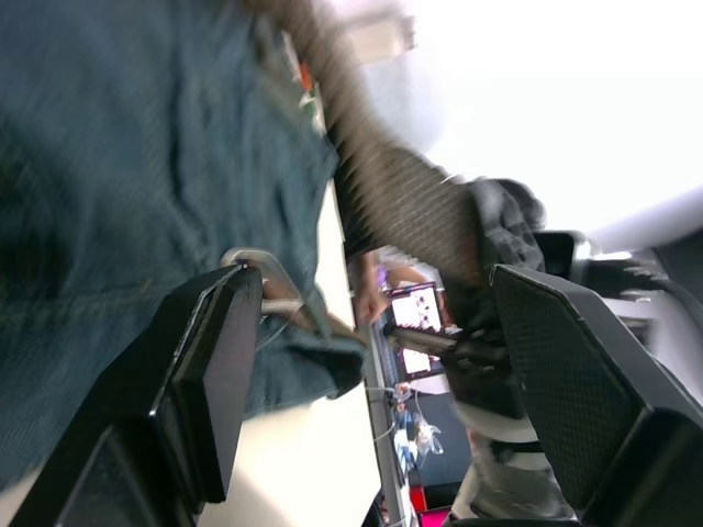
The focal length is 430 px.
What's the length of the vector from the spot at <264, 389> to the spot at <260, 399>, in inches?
I'd say 0.2 inches.
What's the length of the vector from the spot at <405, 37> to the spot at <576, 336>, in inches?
I'd say 33.2 inches.
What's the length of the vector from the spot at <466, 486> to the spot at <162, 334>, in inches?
I'd say 10.7 inches.
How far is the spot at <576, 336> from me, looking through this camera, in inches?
Around 2.7 inches.
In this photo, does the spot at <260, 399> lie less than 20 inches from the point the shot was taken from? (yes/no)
yes
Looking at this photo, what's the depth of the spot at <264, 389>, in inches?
Around 9.2 inches.
